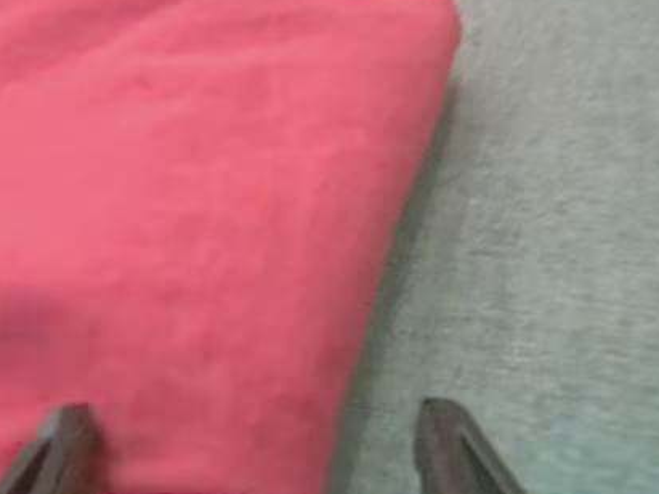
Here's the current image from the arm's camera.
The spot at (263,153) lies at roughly 12.3 cm from the camera.
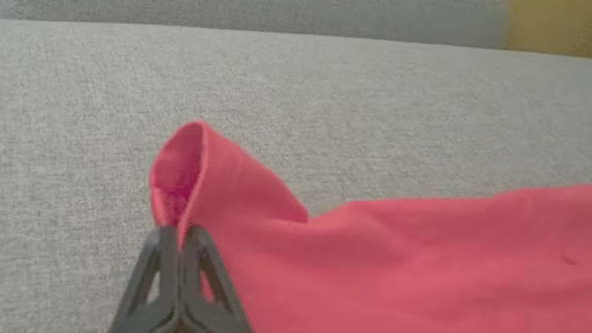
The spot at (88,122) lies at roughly 17.2 cm from the camera.
